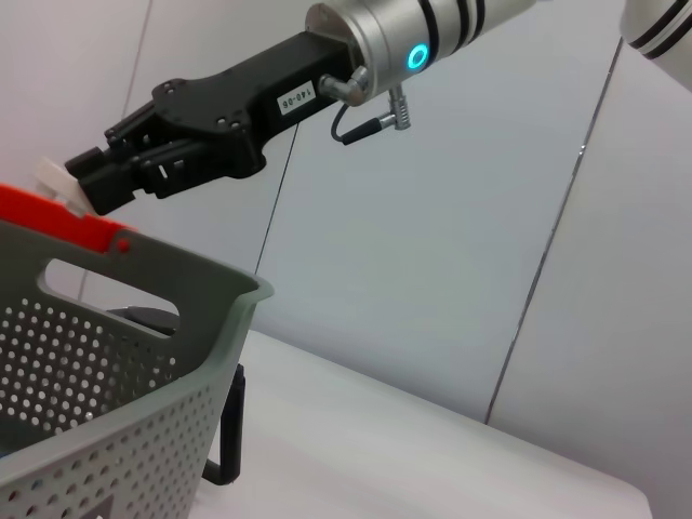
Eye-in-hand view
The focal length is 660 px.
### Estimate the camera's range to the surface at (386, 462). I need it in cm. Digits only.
66.8

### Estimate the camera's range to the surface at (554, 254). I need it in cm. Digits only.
87.8

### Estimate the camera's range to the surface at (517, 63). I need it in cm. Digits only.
87.8

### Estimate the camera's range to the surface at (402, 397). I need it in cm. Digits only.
88.2

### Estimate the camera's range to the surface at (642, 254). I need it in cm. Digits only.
84.7

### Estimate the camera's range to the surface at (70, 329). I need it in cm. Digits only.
46.1

